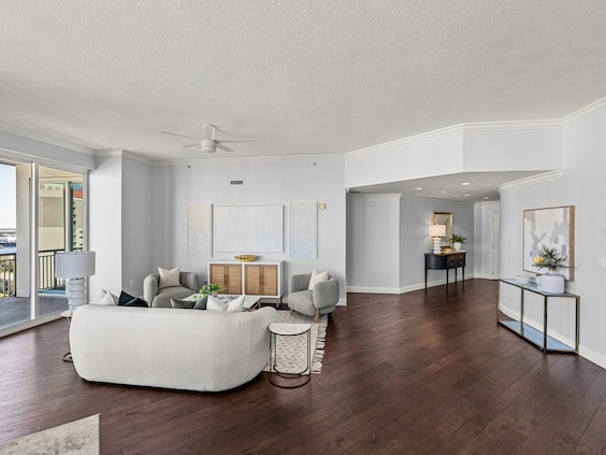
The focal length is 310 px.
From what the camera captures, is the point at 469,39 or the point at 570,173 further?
the point at 570,173

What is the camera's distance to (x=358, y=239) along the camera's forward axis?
709 cm

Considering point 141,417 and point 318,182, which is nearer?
point 141,417

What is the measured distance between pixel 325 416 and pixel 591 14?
10.9ft

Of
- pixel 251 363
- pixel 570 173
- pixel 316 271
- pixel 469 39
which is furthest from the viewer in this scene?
pixel 316 271

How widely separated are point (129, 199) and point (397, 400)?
214 inches

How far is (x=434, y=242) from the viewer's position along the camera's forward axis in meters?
7.52

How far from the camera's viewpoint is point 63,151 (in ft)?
16.3

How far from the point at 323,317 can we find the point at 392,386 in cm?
227

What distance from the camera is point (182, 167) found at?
633cm

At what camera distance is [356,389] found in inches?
112

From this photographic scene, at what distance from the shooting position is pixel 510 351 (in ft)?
12.3

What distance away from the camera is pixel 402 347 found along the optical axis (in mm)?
3853

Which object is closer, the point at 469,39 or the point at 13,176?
the point at 469,39

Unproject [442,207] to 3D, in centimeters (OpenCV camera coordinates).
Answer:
(347, -51, 782)

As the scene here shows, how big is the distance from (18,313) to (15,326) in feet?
1.29

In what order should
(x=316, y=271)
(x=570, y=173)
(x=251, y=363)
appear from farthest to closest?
(x=316, y=271)
(x=570, y=173)
(x=251, y=363)

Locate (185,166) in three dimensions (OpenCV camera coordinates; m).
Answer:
(-2.40, -1.25, 6.32)

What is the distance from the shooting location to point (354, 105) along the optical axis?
3510mm

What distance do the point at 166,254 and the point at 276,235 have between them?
2368mm

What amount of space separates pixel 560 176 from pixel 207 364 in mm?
4685

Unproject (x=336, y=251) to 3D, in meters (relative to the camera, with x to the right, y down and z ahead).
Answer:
(0.64, 0.45, 5.92)

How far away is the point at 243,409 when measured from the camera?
2.54m
